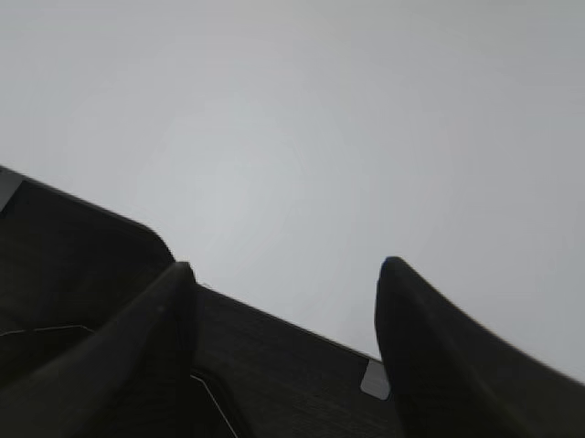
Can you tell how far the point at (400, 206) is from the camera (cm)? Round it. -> 34
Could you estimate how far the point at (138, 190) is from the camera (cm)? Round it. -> 34
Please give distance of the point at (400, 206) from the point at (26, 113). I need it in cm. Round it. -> 31
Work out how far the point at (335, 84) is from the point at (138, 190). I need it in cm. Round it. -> 18
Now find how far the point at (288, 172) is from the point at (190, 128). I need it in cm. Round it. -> 9
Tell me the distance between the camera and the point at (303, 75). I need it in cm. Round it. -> 38
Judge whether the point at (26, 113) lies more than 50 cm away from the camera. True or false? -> False
